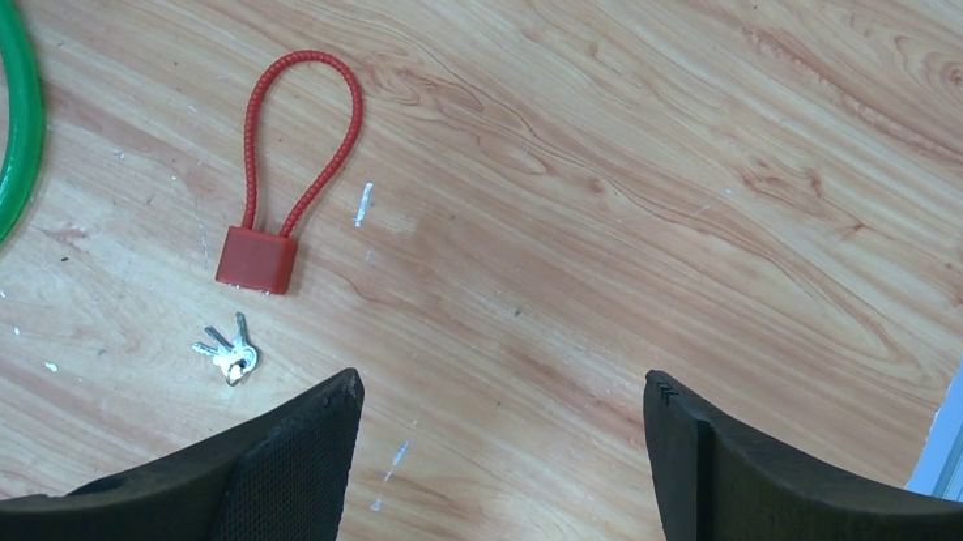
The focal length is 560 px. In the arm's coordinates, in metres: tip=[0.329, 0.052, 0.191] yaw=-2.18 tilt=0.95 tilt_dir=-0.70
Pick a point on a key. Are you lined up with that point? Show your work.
Key: at (233, 353)
Where the gripper would land, going straight down: (478, 367)
Error right in the picture ≈ -0.134 m
Error up in the picture ≈ 0.007 m
Picture right, in the arm's axes = (cos(yaw), sin(yaw)) = (cos(-2.18), sin(-2.18)) = (-0.572, -0.820)
Picture up, in the arm's axes = (-sin(yaw), cos(yaw)) = (0.820, -0.572)
Move = error right * picture right + error up * picture up = -0.134 * (-0.572, -0.820) + 0.007 * (0.820, -0.572) = (0.082, 0.106) m
Goal = tip + move = (0.329, 0.052) + (0.082, 0.106) = (0.411, 0.158) m
Length of the move = sqrt(0.082^2 + 0.106^2) = 0.134 m
Lined up (within 0.02 m)? 0.134 >= 0.02, so no
